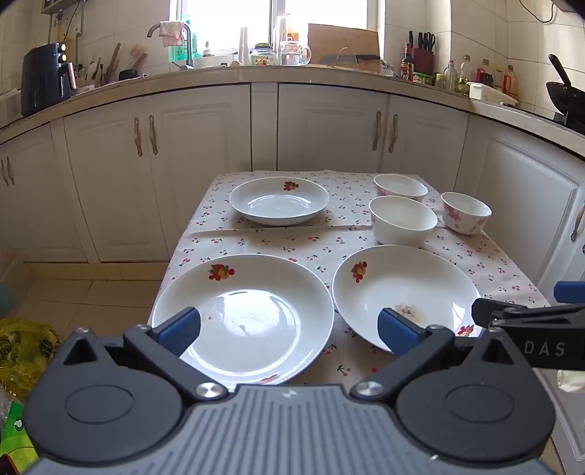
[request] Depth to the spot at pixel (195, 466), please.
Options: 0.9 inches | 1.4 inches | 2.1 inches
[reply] 1.4 inches
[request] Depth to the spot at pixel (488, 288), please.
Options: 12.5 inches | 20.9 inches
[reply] 12.5 inches
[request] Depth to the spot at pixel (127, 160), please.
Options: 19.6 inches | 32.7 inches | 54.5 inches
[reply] 32.7 inches
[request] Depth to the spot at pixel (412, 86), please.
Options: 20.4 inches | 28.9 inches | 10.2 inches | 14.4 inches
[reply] 28.9 inches
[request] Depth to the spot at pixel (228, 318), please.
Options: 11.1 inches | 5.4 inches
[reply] 11.1 inches
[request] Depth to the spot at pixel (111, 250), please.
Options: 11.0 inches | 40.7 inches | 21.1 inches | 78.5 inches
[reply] 40.7 inches
